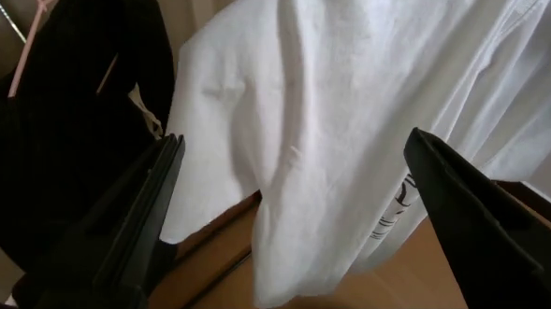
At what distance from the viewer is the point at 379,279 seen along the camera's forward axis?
124.4 centimetres

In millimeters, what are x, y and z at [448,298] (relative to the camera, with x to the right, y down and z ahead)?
(683, 569, 1199)

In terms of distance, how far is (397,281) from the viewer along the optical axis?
125.0cm

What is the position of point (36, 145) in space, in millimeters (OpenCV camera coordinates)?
(-244, -10, 305)

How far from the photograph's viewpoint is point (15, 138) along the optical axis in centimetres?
29.0

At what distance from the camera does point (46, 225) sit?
312 millimetres

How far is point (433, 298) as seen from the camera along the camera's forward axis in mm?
1207

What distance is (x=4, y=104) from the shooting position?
0.287 meters

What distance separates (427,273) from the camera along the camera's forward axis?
1270 mm

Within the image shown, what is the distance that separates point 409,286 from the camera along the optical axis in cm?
123.8

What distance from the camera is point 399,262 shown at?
4.221 ft

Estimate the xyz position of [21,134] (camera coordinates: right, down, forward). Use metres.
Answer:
(-0.250, -0.019, 0.293)
